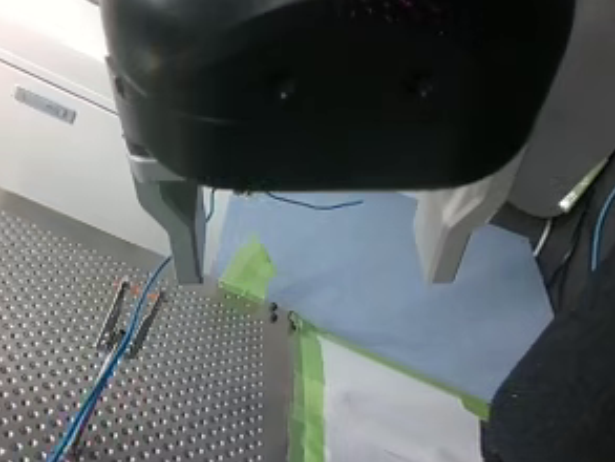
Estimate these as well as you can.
ok so the spot at (427, 400) and the spot at (393, 442), which one is further away from the camera in this shot
(A) the spot at (427, 400) (B) the spot at (393, 442)
(A) the spot at (427, 400)
ok so the spot at (590, 246) and the spot at (139, 253), which one is further away from the camera in this shot
(A) the spot at (139, 253) (B) the spot at (590, 246)
(B) the spot at (590, 246)
ok so the spot at (393, 431) and the spot at (353, 211), which one is further away from the camera in this shot
(A) the spot at (353, 211) (B) the spot at (393, 431)
(A) the spot at (353, 211)
Next, the distance between the spot at (393, 442) and the spot at (393, 431). Give it in cm. Round it.
2 cm.
How far is the spot at (427, 400) from the spot at (139, 253)?
(A) 94 cm (B) 10 cm (C) 22 cm (D) 45 cm
(D) 45 cm
how far apart the spot at (590, 246) and the spot at (592, 206)
(A) 4 cm (B) 9 cm
(B) 9 cm
depth from camera for the spot at (592, 206)
(A) 129 cm (B) 243 cm
(A) 129 cm
